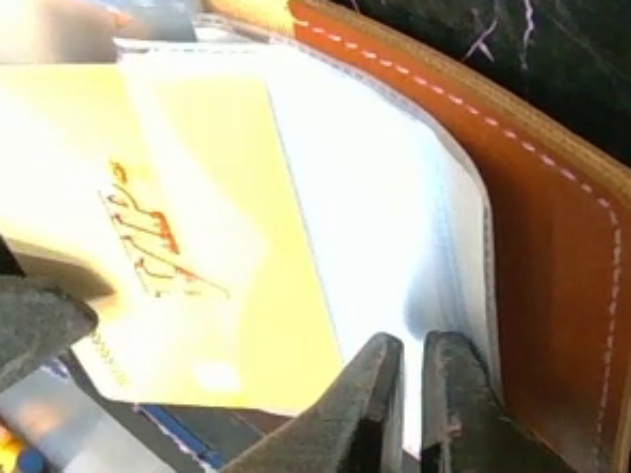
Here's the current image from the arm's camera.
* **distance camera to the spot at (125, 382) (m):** 0.191
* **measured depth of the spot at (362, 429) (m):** 0.102
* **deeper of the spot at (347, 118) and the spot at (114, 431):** spot at (114, 431)
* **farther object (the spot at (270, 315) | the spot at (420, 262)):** spot at (270, 315)
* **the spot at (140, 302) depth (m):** 0.171
